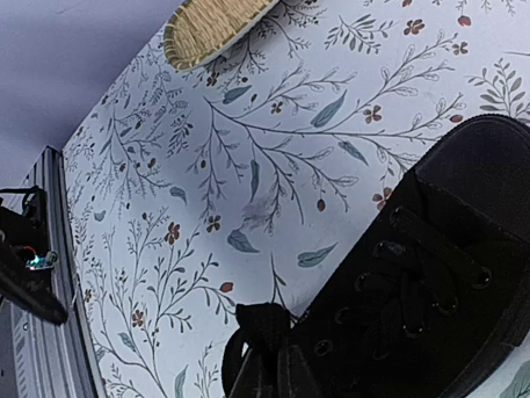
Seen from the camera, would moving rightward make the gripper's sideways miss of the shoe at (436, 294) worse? no
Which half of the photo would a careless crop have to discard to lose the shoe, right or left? right
